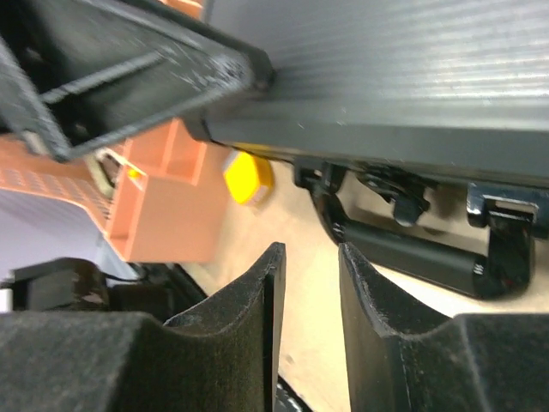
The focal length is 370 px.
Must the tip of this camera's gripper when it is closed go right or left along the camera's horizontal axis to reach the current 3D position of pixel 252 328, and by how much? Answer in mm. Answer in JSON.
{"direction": "left", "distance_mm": 19}

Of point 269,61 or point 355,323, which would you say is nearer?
point 355,323

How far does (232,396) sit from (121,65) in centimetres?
13.8

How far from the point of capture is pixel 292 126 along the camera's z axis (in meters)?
0.180

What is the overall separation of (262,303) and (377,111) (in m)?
0.090

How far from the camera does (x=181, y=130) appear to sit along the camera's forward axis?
376 mm

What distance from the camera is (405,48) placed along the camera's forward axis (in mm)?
136

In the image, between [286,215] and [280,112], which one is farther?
[286,215]

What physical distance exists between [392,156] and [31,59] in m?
0.143

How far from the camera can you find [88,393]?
0.032 meters

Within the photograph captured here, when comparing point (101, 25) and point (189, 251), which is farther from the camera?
point (189, 251)

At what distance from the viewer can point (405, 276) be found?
22.8cm

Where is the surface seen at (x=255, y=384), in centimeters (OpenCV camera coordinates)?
(-0.4, 3.6, 7.5)

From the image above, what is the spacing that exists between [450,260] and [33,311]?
337mm

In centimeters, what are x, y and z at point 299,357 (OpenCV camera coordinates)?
(2.0, 12.0, 29.1)

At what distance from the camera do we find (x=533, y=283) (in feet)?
0.567

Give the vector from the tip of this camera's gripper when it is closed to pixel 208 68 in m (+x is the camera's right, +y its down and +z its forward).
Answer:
(-0.041, -0.072, 0.004)

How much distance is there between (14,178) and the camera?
502mm

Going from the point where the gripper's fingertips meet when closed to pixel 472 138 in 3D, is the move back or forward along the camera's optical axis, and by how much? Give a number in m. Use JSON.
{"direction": "back", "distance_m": 0.036}

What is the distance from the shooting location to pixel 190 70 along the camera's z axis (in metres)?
0.154

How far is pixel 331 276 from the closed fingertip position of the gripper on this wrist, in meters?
0.135

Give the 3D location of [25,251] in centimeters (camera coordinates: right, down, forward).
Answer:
(-39.4, 7.4, 63.4)

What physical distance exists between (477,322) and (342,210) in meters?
0.217

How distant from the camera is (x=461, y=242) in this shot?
0.658 ft

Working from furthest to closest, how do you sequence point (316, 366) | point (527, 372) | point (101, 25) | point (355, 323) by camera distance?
point (316, 366)
point (101, 25)
point (355, 323)
point (527, 372)

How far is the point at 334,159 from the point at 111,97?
0.336ft

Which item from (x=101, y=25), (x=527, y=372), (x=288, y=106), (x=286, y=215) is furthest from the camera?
(x=286, y=215)
